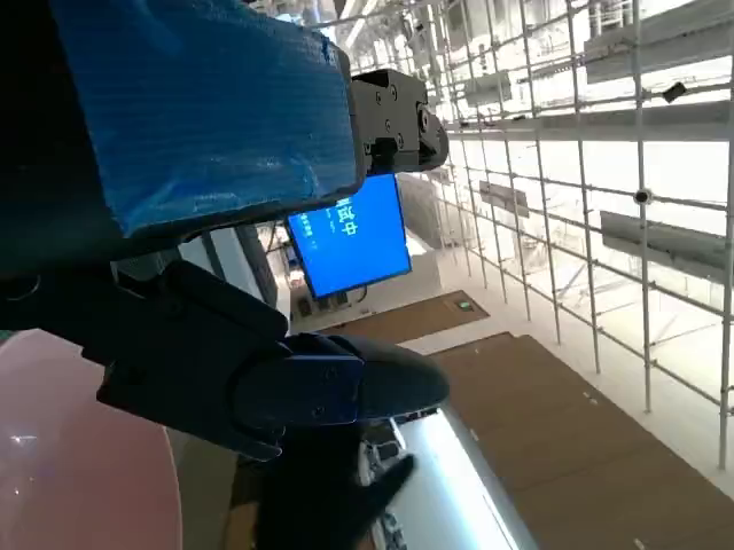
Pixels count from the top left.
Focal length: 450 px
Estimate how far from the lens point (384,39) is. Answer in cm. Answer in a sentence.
From where the picture was taken, point (384,39) is about 506.8 centimetres away.

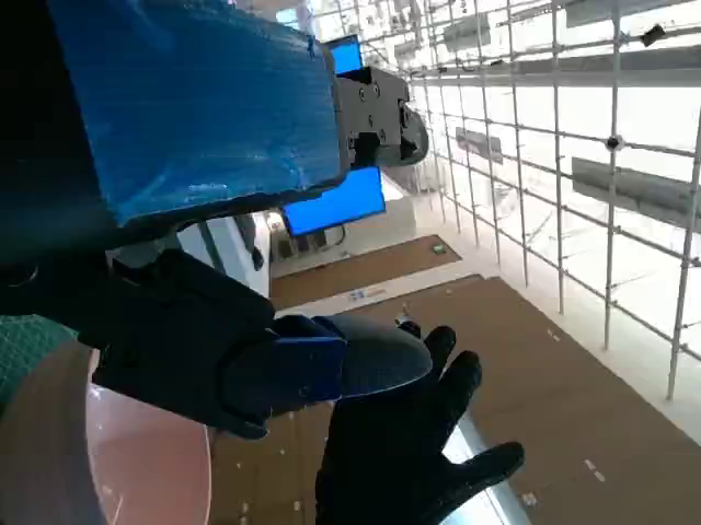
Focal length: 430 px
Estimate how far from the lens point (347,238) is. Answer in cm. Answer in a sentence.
From where the picture was taken, point (347,238) is about 542.9 centimetres away.

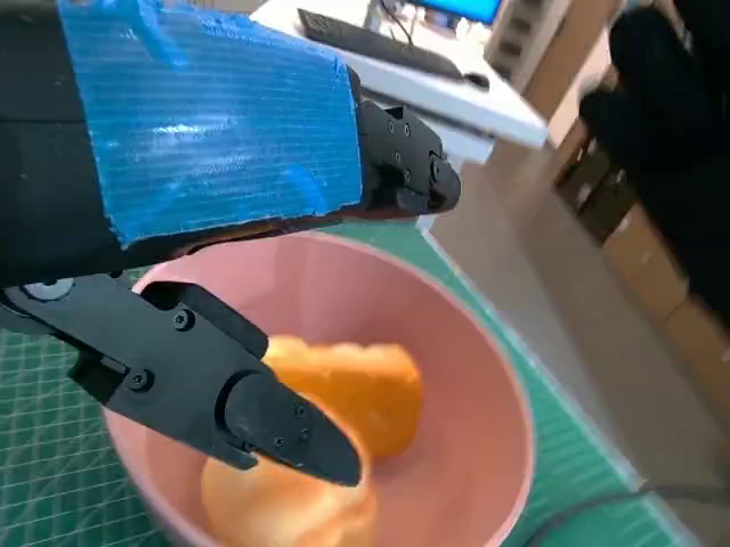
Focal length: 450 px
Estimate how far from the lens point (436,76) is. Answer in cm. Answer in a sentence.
From where the picture was taken, point (436,76) is about 110.2 centimetres away.

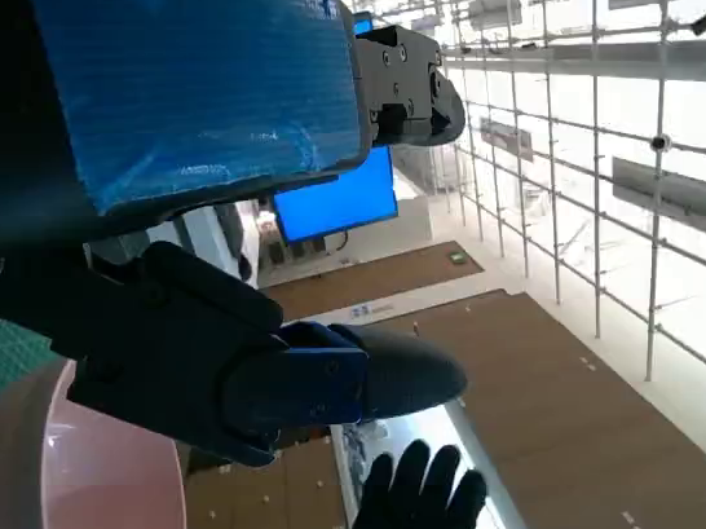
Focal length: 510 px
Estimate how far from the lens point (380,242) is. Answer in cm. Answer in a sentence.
From where the picture was taken, point (380,242) is about 535.8 centimetres away.

